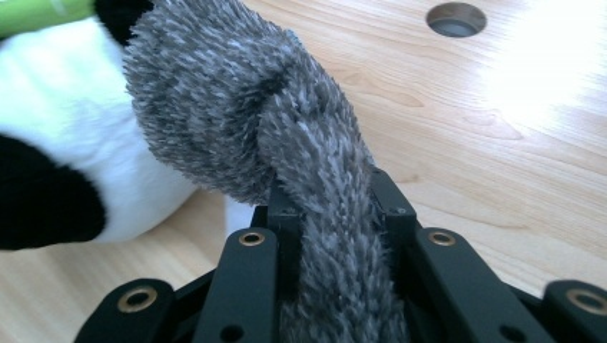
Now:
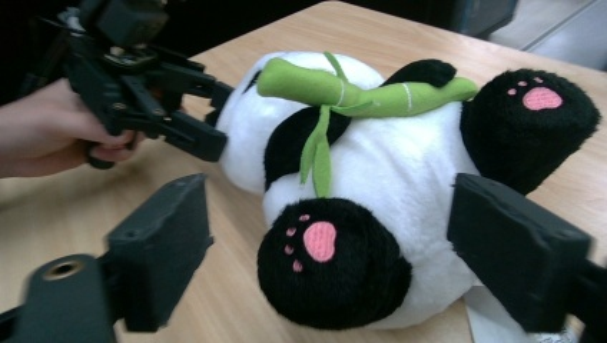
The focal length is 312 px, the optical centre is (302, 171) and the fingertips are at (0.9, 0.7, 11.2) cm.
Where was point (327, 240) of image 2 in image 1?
out of view
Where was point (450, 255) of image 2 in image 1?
[130, 151]
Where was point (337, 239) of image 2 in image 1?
out of view
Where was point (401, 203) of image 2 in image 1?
[44, 114]
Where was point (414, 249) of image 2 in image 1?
[76, 155]
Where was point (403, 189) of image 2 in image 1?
[42, 99]
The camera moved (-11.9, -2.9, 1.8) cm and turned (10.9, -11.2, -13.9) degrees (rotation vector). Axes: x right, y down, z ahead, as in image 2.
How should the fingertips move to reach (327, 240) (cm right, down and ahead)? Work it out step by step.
In image 1: out of view, so can't triangulate
Estimated depth ≈ 11.3 cm
Right of the camera = (x - centre x) × depth / focal length = (327 - 302) × 11.3 / 312 = 0.9 cm
Down from the camera = (y - centre y) × depth / focal length = (240 - 171) × 11.3 / 312 = 2.5 cm
From the fingertips = (right, down, depth) - fingertips = (0.9, 2.5, 11.3) - (0.9, 0.7, 11.2) = (0.0, 1.8, 0.1) cm
If I closed now, would that point be between the fingertips? no
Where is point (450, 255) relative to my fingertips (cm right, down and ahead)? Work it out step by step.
In image 1: (130, 151)
Lens distortion: small
With the camera's turn undone = (130, 151) rotated by (-10.9, 11.2, 13.9) degrees = (205, 179)
Parallax in x = 205 - 450 = -245 px
Pixels from centre = 205 - 302 = -97 px
Depth = (focal length × move right - pixels from centre × move ahead) / parallax = (312 × (-11.9) - (-97) × 1.8) / (-245) = (-3712.8 - (-174.6)) / (-245) = -3538.2 / (-245) = 14.4 cm
Right of the camera = (x - centre x) × depth / focal length = (450 - 302) × 14.4 / 312 = 6.8 cm
Down from the camera = (y - centre y) × depth / focal length = (255 - 171) × 14.4 / 312 = 3.9 cm
From the fingertips = (right, down, depth) - fingertips = (6.8, 3.9, 14.4) - (0.9, 0.7, 11.2) = (5.9, 3.2, 3.2) cm
If I closed now, would that point be between the fingertips? no
